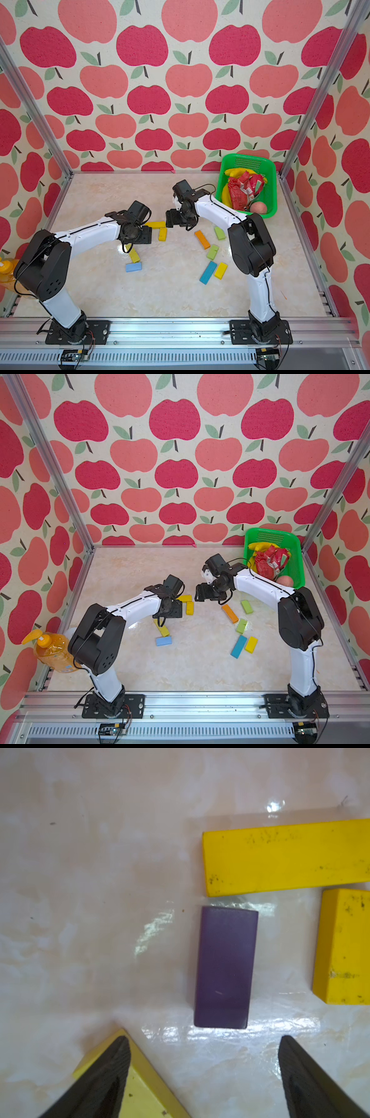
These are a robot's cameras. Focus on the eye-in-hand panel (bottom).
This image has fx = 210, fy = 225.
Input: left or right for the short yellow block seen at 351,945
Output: Hmm, right.
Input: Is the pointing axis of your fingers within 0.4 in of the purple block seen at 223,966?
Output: No.
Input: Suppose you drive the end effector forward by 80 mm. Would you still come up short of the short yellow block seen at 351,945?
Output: No.
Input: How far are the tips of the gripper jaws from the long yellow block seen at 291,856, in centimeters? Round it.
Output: Something like 9 cm.
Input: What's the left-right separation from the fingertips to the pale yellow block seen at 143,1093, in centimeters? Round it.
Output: Roughly 3 cm to the left for the pale yellow block seen at 143,1093.
